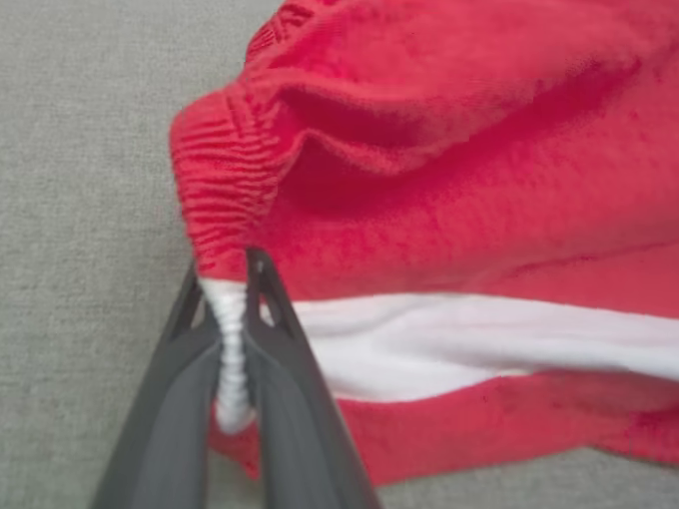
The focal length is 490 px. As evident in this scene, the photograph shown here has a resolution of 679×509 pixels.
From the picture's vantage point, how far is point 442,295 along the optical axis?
13.9 centimetres

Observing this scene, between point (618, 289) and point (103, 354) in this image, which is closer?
point (103, 354)

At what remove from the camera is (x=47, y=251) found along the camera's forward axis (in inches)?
5.59

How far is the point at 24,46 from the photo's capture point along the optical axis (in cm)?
20.7

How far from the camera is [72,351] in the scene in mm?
127

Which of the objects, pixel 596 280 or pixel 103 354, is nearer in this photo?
pixel 103 354

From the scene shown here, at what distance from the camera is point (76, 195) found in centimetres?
15.7

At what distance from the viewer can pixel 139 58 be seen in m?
0.217

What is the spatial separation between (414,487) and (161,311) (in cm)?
8.4

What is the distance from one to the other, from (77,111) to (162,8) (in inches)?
4.44

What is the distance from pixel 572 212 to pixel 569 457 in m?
0.069

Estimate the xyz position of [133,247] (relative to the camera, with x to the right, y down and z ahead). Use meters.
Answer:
(-0.067, -0.002, 0.151)

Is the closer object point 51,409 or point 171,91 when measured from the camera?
point 51,409

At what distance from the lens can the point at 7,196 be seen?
0.150 metres

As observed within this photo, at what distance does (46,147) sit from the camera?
0.549 feet

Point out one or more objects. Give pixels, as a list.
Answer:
- garment (505,187)

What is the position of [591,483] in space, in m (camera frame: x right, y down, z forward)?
(0.068, 0.062, 0.148)

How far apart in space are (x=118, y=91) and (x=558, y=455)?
206 mm
